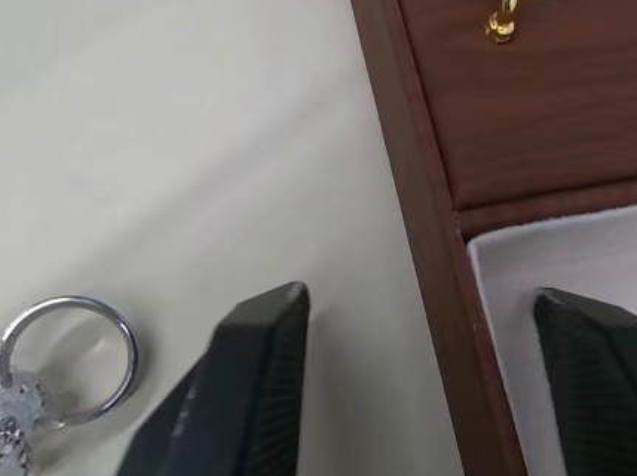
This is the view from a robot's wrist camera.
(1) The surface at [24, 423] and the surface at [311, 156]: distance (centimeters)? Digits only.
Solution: 7.2
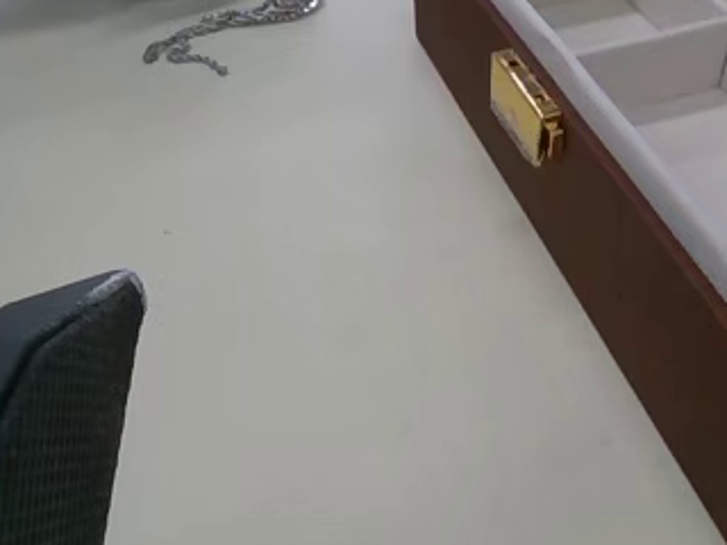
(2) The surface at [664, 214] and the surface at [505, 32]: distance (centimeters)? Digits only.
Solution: 8.4
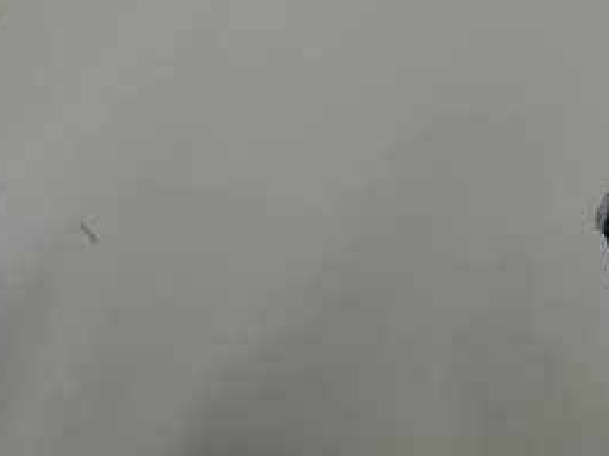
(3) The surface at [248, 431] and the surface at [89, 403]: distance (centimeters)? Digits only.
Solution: 2.3
